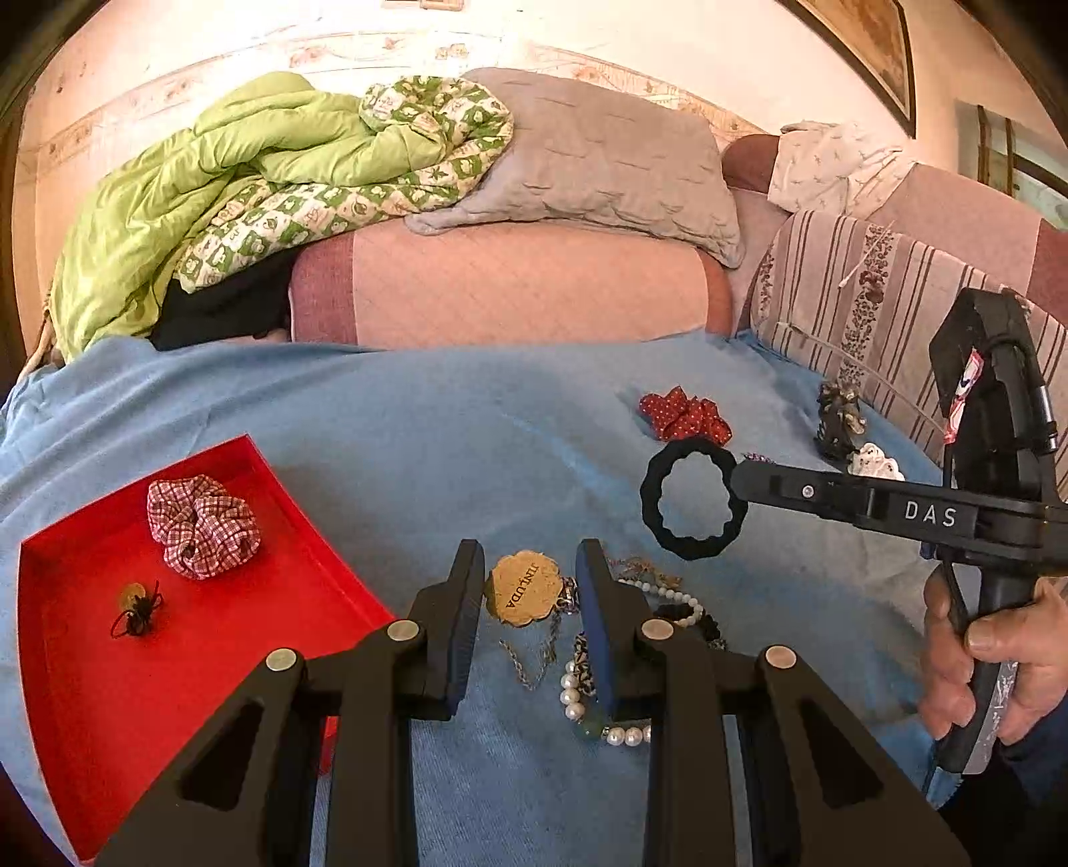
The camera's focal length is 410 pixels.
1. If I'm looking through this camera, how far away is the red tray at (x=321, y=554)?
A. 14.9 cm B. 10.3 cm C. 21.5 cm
C
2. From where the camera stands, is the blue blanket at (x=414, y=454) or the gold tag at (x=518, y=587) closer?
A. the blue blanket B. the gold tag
B
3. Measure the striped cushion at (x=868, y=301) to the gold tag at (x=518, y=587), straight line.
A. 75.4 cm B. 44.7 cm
A
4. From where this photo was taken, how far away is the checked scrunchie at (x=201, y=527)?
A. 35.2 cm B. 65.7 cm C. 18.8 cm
C
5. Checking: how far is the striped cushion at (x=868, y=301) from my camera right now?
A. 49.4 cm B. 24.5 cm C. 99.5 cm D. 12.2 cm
A
